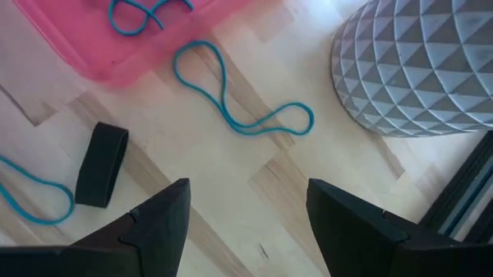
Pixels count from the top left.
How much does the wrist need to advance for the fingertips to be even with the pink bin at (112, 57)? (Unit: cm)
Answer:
About 11.1 cm
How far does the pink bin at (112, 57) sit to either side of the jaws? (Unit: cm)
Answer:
Left: 9.7 cm
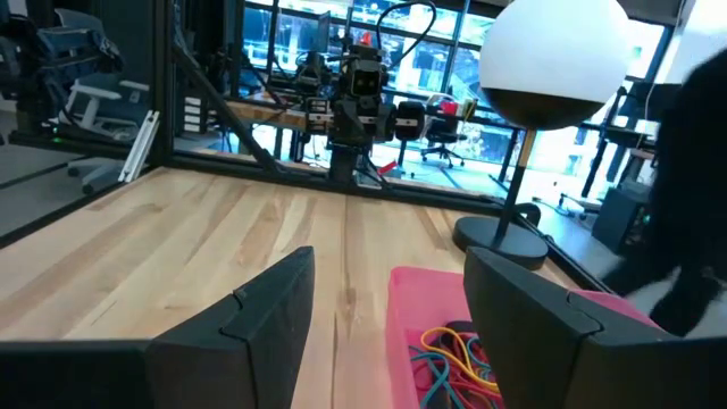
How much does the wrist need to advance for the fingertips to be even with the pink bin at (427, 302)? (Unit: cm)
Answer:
About 22.8 cm
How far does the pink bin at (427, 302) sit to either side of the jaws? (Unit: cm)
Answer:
Right: 5.7 cm
